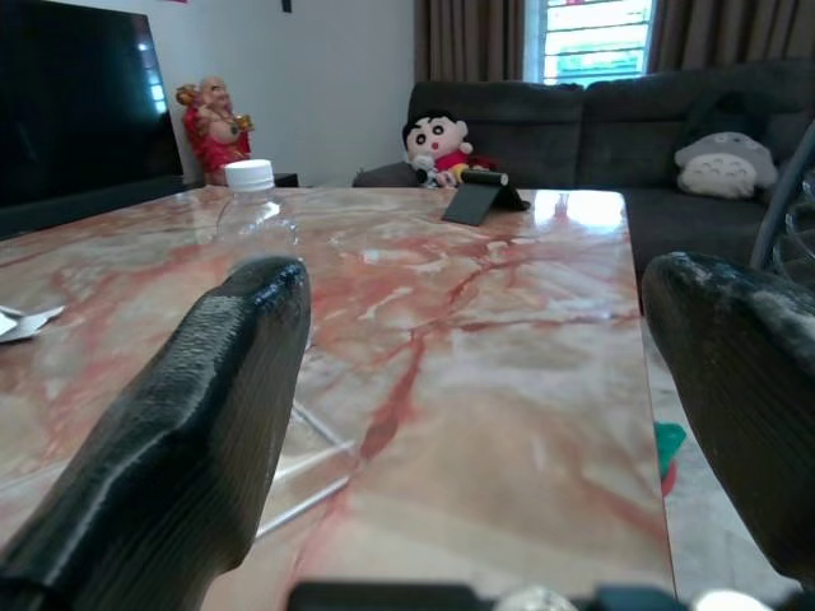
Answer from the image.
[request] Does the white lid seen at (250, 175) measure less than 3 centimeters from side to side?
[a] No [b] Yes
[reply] [b] Yes
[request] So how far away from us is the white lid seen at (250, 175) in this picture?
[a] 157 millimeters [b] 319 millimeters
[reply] [b] 319 millimeters
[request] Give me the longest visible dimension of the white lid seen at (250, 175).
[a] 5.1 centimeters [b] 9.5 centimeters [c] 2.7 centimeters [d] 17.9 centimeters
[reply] [c] 2.7 centimeters
